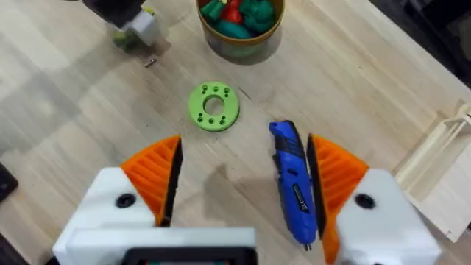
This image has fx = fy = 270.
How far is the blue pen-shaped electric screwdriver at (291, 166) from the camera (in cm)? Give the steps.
Actual size ≈ 21.5 cm
Opposite edges: (283, 120), (306, 249)
Size in pixels = sqrt((306 - 283)^2 + (249 - 120)^2) = 131 px
Distance from the camera = focal length * actual size / size in pixels = 270 * 21.5 / 131 = 44.3 cm
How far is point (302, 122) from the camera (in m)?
0.493
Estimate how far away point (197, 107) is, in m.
0.466
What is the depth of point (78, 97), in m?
0.479
